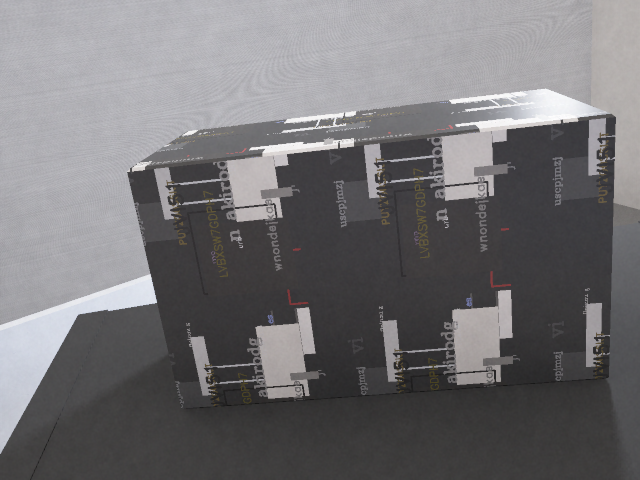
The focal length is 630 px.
What's the camera depth reading for point (x=473, y=168)?
The camera sees point (x=473, y=168) at a depth of 0.16 meters.
Is the camera more than 0.09 meters away from the box near (x=384, y=250)?
yep
Would you say point (x=614, y=95) sits under 6 meters away from the camera?
yep
point (x=236, y=261) further than 0.098 meters from cam
yep
Please identify which of point (x=602, y=96) and point (x=136, y=254) is nearest the camera.
Measured from the camera, the closer of point (x=602, y=96) and point (x=136, y=254) is point (x=136, y=254).
Say the depth of point (x=122, y=217).
The z-distance from the camera to point (x=122, y=217) is 3.00 meters.
Guess how far point (x=231, y=374) is from the lens.
The range from the camera to point (x=231, y=374) is 0.19 meters.
